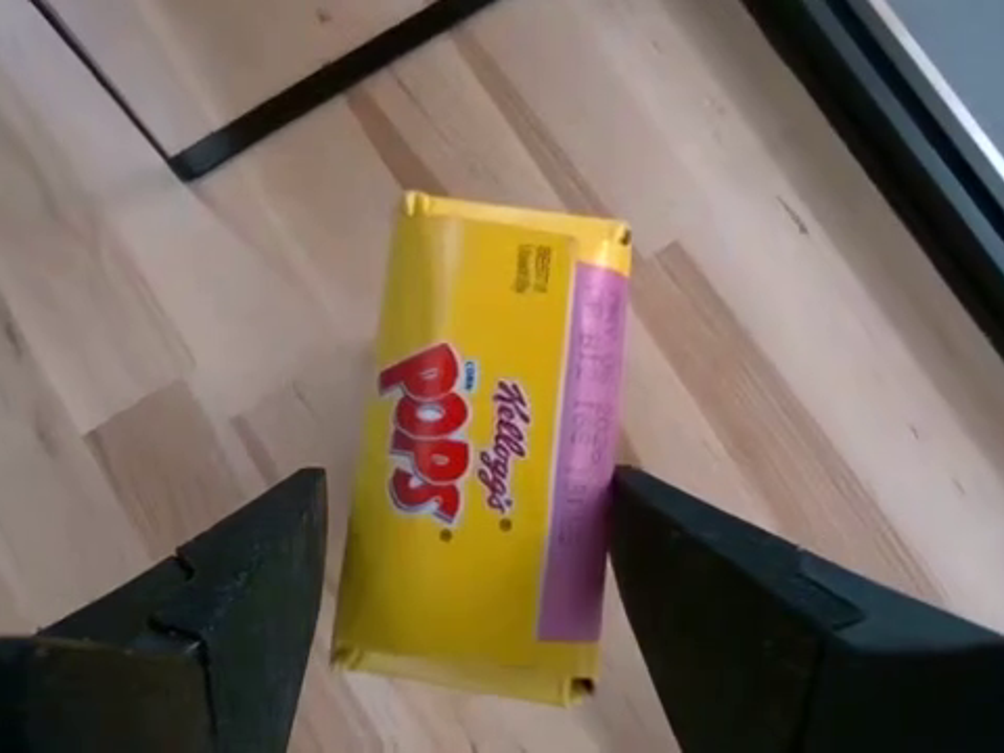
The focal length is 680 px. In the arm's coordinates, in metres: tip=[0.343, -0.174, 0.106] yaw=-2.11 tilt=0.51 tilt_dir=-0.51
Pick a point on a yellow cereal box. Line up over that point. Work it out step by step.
Yellow cereal box: at (473, 572)
Where the gripper would land: (476, 492)
Offset right in the image ≈ -0.001 m
Offset up in the image ≈ -0.011 m
Image right, in the arm's axes = (cos(yaw), sin(yaw)) = (cos(-2.11), sin(-2.11)) = (-0.513, -0.858)
Image up, in the arm's axes = (-sin(yaw), cos(yaw)) = (0.858, -0.513)
Move = offset right × image right + offset up × image up = -0.001 × (-0.513, -0.858) + (-0.011) × (0.858, -0.513) = (-0.009, 0.007) m
Target = tip + move = (0.343, -0.174) + (-0.009, 0.007) = (0.334, -0.167) m
Distance to move = √((-0.009)² + 0.007²) = 0.011 m
Lined up before the move (within 0.02 m)? 0.011 < 0.02, so yes
